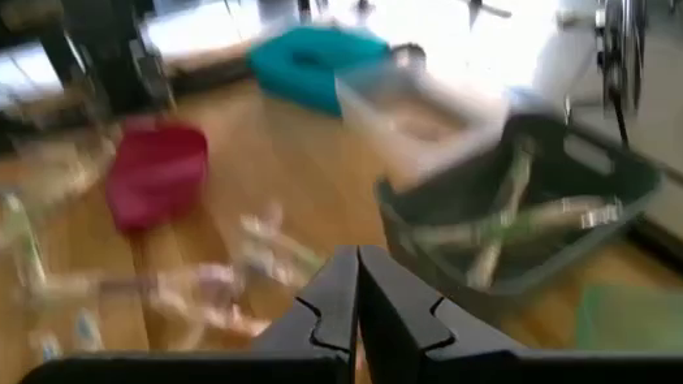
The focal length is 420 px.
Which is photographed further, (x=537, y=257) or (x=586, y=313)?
(x=537, y=257)

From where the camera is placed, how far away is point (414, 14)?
303.0cm

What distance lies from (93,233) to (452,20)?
9.664ft

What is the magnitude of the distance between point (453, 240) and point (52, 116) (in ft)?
1.912

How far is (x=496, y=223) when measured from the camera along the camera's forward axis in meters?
0.373

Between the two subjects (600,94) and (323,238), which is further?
(600,94)

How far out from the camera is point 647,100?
6.815ft

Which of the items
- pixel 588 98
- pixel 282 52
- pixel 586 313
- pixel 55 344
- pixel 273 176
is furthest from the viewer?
pixel 588 98

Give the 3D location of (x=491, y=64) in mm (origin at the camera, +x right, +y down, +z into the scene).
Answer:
(837, -716, 2390)

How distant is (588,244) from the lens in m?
0.289

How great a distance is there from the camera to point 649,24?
269.5cm

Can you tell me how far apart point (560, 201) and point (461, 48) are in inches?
93.63

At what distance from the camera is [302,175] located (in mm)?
486

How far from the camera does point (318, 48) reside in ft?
2.213

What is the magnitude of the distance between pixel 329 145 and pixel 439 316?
0.466 m

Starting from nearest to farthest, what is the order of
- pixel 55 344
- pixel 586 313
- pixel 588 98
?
pixel 586 313
pixel 55 344
pixel 588 98

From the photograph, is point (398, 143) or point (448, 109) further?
point (448, 109)

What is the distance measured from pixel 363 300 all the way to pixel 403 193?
0.985 feet

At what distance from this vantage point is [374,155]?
0.504 metres

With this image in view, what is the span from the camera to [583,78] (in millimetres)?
2197

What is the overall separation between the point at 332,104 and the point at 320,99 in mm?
20

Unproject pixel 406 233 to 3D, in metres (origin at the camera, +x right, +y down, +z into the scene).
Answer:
(0.047, 0.030, 0.312)

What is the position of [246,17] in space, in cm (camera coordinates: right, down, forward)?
(-74.4, -136.6, 324.9)
